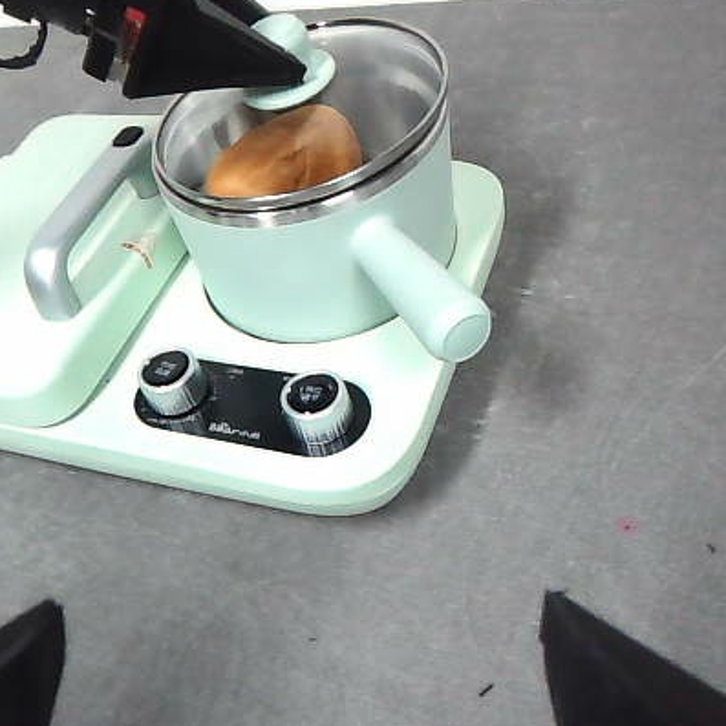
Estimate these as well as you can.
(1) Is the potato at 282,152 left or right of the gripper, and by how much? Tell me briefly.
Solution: 1.0cm to the left, approximately.
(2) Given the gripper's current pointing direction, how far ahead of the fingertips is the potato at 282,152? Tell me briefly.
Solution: Looks like 34.7cm.
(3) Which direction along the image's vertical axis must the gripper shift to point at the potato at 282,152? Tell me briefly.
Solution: Up from the camera's view.
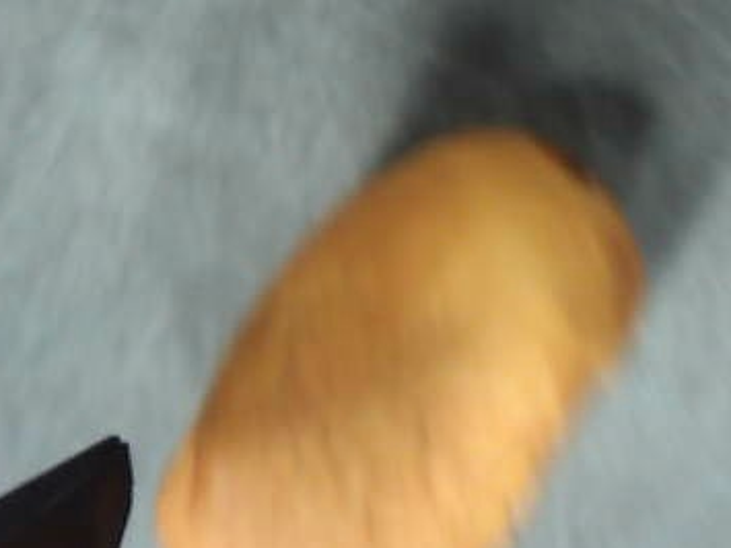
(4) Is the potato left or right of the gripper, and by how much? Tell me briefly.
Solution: 0.7cm to the left, approximately.
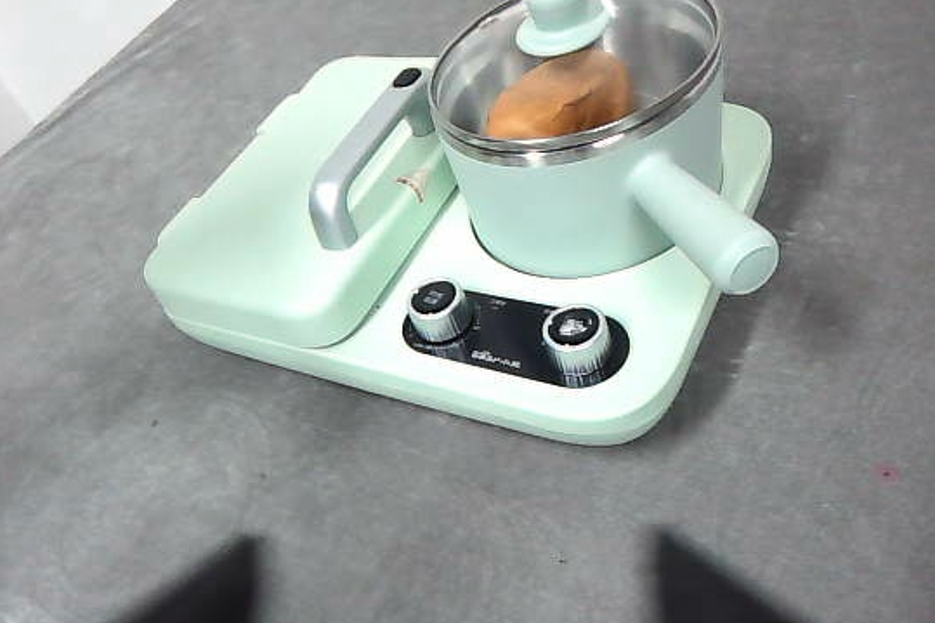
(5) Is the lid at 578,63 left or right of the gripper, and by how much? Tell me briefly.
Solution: 6.7cm to the right, approximately.
